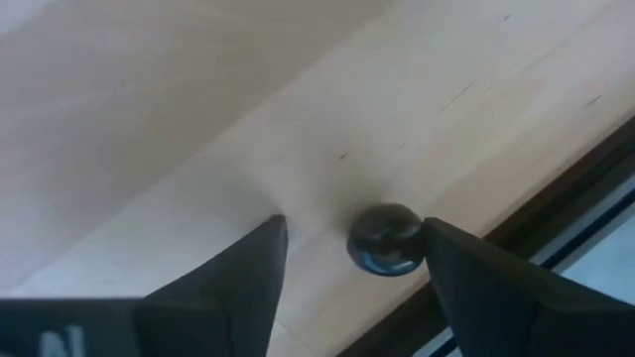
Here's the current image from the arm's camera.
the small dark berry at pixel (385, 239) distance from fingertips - 20 millimeters
